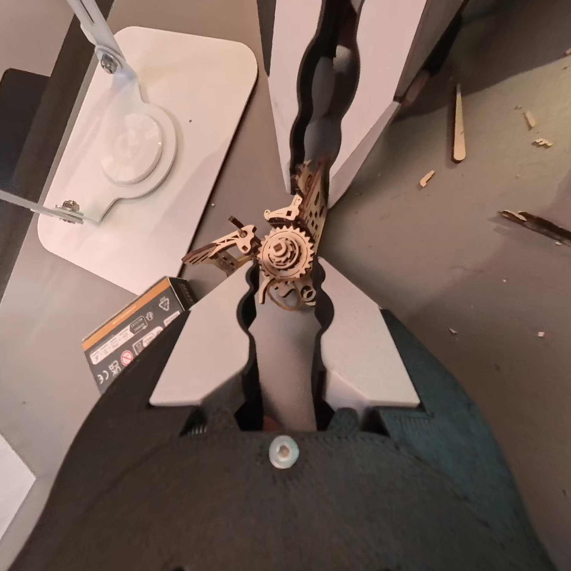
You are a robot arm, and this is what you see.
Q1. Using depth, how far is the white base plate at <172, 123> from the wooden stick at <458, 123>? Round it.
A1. 22 cm.

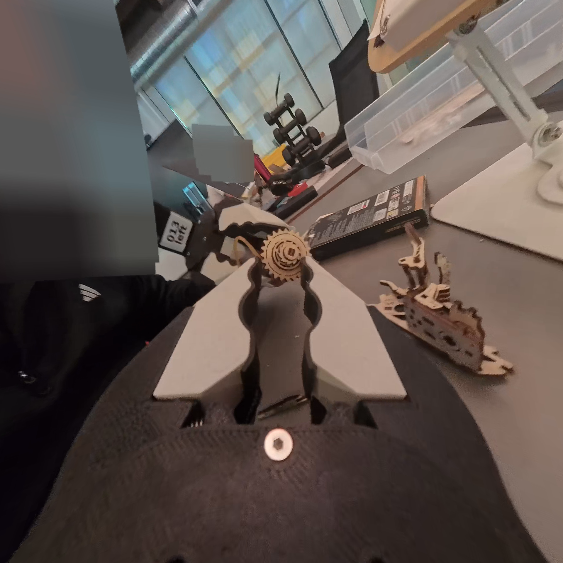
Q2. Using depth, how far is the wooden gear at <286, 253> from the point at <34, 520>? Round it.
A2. 26 cm.

